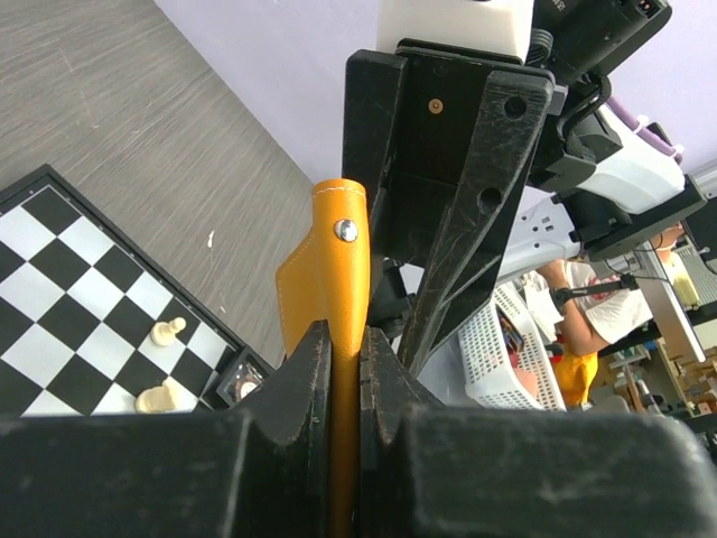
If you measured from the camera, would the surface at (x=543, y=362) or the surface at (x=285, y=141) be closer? The surface at (x=285, y=141)
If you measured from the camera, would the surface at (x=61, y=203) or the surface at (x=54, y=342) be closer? The surface at (x=54, y=342)
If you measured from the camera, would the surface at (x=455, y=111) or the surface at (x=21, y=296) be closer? The surface at (x=455, y=111)
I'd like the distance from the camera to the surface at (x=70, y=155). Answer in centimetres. About 46.2 centimetres
